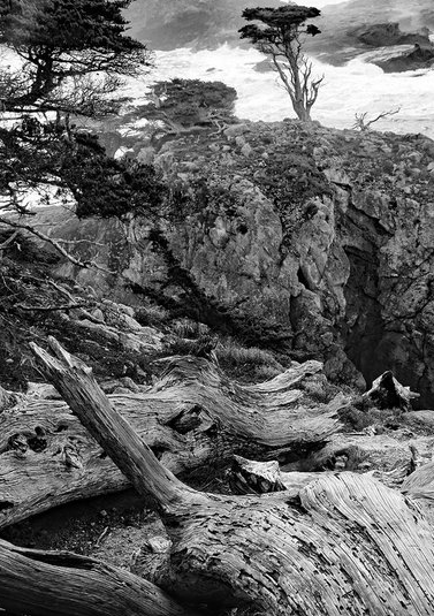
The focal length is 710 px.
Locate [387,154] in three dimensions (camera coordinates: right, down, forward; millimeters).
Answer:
(6186, -5540, 25725)

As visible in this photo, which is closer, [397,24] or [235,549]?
[235,549]

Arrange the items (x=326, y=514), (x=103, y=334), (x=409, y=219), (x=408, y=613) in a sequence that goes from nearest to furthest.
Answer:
1. (x=408, y=613)
2. (x=326, y=514)
3. (x=103, y=334)
4. (x=409, y=219)

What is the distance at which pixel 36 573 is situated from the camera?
13.2 feet

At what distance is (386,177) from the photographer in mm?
24680

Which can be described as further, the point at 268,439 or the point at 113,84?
the point at 113,84

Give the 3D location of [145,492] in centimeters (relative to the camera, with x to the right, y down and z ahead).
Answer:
(-42, 108, 411)

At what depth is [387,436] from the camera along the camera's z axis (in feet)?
30.7

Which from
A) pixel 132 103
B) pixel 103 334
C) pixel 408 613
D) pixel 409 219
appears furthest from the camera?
pixel 132 103

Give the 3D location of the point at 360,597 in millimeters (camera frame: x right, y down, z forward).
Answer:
(593, 1191, 2832)

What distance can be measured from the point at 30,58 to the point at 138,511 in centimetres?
856

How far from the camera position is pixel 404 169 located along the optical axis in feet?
82.2

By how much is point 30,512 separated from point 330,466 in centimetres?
330

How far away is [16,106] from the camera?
12.0 metres

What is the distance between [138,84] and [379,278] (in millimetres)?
25197

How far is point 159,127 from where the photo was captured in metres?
34.2

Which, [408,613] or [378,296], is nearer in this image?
[408,613]

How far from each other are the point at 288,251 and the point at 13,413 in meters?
17.7

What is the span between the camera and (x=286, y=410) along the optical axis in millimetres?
7048

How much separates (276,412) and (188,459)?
116 cm

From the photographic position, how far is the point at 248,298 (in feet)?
72.6

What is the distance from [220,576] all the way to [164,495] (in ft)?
2.42

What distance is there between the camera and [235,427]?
6.55 metres
